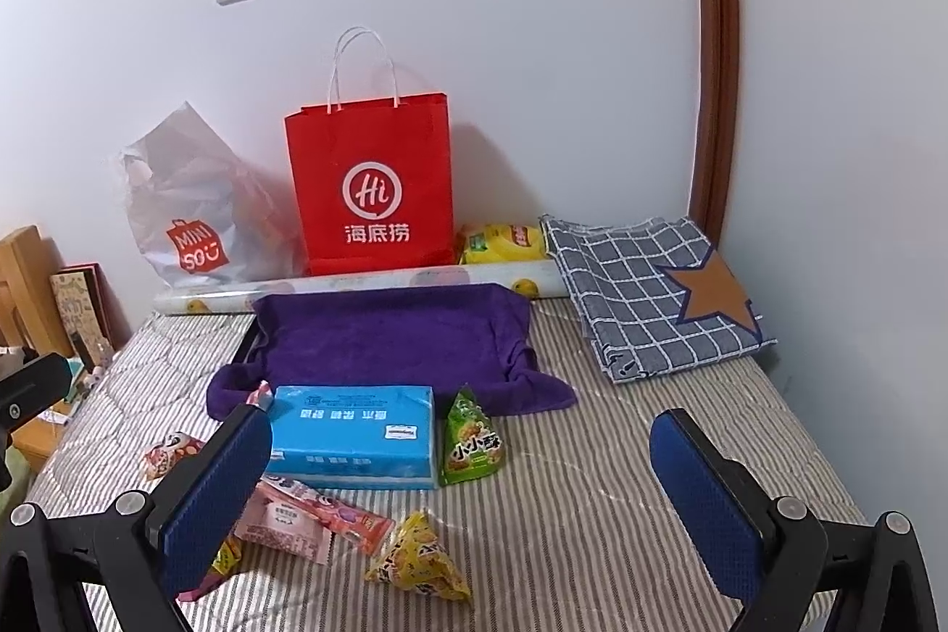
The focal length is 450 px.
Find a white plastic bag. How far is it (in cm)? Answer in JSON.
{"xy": [199, 217], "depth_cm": 55.5}
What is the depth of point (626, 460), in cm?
38.4
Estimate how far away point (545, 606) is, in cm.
26.2
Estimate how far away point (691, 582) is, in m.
0.259
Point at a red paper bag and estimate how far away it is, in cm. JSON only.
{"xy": [373, 188], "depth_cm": 60.4}
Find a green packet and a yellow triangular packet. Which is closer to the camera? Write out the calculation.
Green packet: at (471, 438), depth ≈ 37.4 cm
Yellow triangular packet: at (420, 561), depth ≈ 25.1 cm
Depths: 25.1 < 37.4
Closer to the camera: yellow triangular packet
